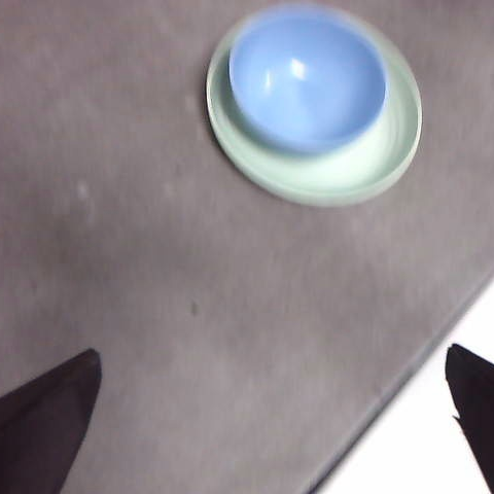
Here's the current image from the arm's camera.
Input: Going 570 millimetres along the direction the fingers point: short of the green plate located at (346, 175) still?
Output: No.
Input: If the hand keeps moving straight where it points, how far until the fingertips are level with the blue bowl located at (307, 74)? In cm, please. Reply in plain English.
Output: In the pointing direction, the distance still to close between the jaws and the blue bowl located at (307, 74) is 37.8 centimetres.
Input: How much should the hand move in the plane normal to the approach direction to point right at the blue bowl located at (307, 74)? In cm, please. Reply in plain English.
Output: In the gripper frame, pointing the fingers straight at the blue bowl located at (307, 74) calls for a shift of 3.0 centimetres to the right and 6.9 centimetres up.
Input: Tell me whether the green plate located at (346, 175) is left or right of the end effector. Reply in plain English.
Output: In this image, the green plate located at (346, 175) sits on the gripper's right.
